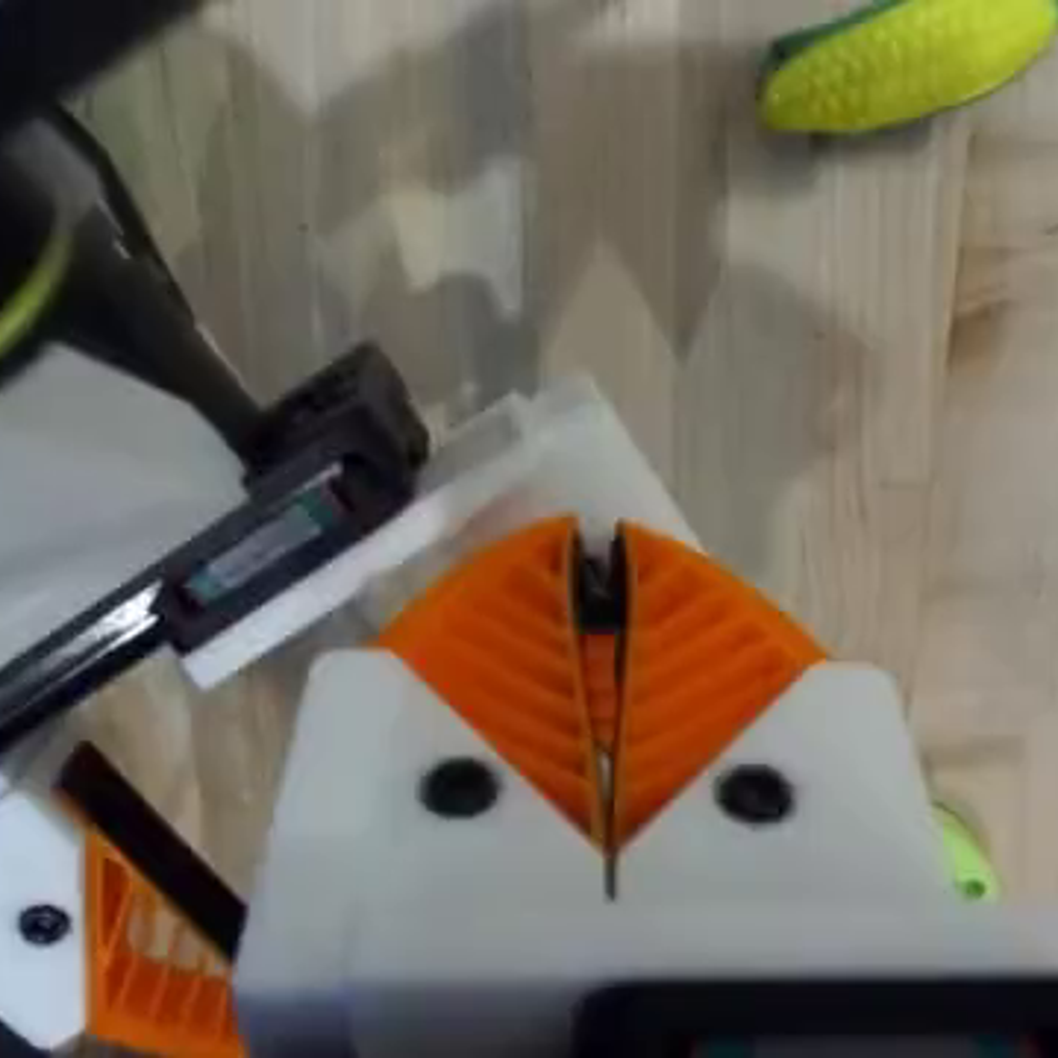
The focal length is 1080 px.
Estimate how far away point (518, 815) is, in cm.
13.3
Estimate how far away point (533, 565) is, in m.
0.19
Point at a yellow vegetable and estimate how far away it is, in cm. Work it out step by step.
Position in the image: (918, 60)
Edges: (759, 67), (1030, 67)
Apparent size = 1030 - 759 = 271 px
Real size ≈ 7.5 cm
Distance = focal length · real size / apparent size = 1080 · 7.5 / 271 = 29.9 cm
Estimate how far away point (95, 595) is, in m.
0.17
